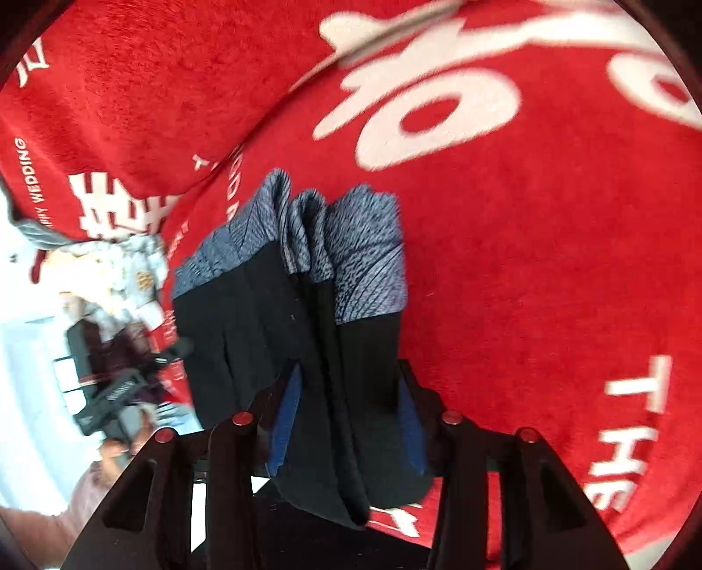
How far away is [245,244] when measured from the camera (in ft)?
0.45

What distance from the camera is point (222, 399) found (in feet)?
0.68

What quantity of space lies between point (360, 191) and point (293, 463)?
14.5 cm

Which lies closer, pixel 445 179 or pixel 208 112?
pixel 445 179

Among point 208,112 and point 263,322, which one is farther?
point 208,112

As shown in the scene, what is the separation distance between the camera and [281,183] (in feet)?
0.39

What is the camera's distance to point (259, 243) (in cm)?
12.8

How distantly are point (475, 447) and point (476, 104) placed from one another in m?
0.17

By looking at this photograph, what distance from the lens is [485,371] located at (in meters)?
0.13

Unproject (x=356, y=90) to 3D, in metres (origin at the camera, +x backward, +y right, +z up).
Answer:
(-0.177, 0.010, 0.176)

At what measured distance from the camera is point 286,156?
0.780 feet

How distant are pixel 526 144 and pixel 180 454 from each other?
0.20 meters

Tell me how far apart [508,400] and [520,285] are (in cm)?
6.1

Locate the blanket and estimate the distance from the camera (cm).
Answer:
(527, 263), 11.1 cm

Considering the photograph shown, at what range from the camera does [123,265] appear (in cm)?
52.0

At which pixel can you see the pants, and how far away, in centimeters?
[307, 351], 12.0 centimeters

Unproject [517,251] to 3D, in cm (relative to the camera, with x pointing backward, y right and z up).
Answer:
(-11.4, 8.7, 2.4)

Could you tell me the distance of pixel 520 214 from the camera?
11.1cm

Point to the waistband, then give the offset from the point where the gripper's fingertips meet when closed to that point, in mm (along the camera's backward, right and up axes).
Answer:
(351,246), offset (11, 2, 60)

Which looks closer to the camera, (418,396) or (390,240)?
(418,396)
